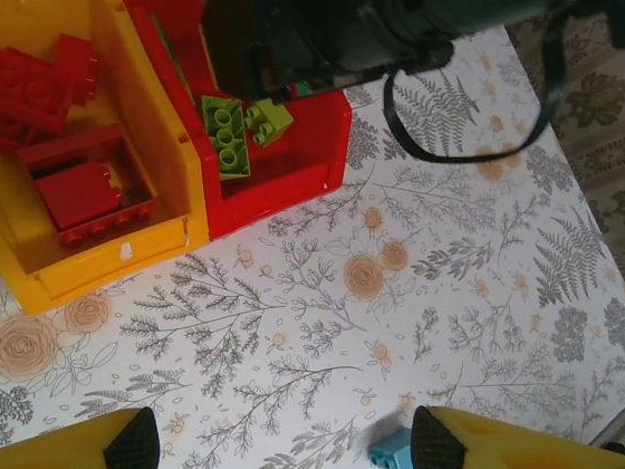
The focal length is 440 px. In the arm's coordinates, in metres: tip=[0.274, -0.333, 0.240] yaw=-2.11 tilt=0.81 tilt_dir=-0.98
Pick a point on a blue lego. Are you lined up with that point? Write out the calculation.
Blue lego: pixel (390, 452)
Spot straight below the gripper: (149, 399)
Offset right in the image ≈ 0.173 m
Offset up in the image ≈ -0.042 m
Image right, in the arm's axes = (cos(yaw), sin(yaw)) = (cos(-2.11), sin(-2.11)) = (-0.513, -0.858)
Image up, in the arm's axes = (-sin(yaw), cos(yaw)) = (0.858, -0.513)
Move = offset right * image right + offset up * image up = 0.173 * (-0.513, -0.858) + (-0.042) * (0.858, -0.513) = (-0.125, -0.127) m
Target = tip + move = (0.274, -0.333) + (-0.125, -0.127) = (0.149, -0.460) m
Distance to move = sqrt((-0.125)^2 + (-0.127)^2) = 0.178 m
Lined up (within 0.02 m)? 0.178 >= 0.02, so no
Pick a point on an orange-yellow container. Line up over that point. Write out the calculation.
Orange-yellow container: pixel (45, 274)
Spot straight below the gripper: (149, 399)
Offset right in the image ≈ -0.066 m
Offset up in the image ≈ 0.070 m
Image right, in the arm's axes = (cos(yaw), sin(yaw)) = (cos(-2.11), sin(-2.11)) = (-0.513, -0.858)
Image up, in the arm's axes = (-sin(yaw), cos(yaw)) = (0.858, -0.513)
Move = offset right * image right + offset up * image up = -0.066 * (-0.513, -0.858) + 0.070 * (0.858, -0.513) = (0.094, 0.021) m
Target = tip + move = (0.274, -0.333) + (0.094, 0.021) = (0.368, -0.312) m
Distance to move = sqrt(0.094^2 + 0.021^2) = 0.096 m
Lined up before moving (within 0.02 m)? 0.096 >= 0.02, so no
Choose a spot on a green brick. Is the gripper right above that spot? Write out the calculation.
Green brick: pixel (223, 117)
Spot straight below the gripper: (149, 399)
Offset right in the image ≈ 0.040 m
Offset up in the image ≈ 0.207 m
Image right, in the arm's axes = (cos(yaw), sin(yaw)) = (cos(-2.11), sin(-2.11)) = (-0.513, -0.858)
Image up, in the arm's axes = (-sin(yaw), cos(yaw)) = (0.858, -0.513)
Move = offset right * image right + offset up * image up = 0.040 * (-0.513, -0.858) + 0.207 * (0.858, -0.513) = (0.157, -0.141) m
Target = tip + move = (0.274, -0.333) + (0.157, -0.141) = (0.431, -0.474) m
Distance to move = sqrt(0.157^2 + (-0.141)^2) = 0.211 m
Lined up (within 0.02 m)? 0.211 >= 0.02, so no
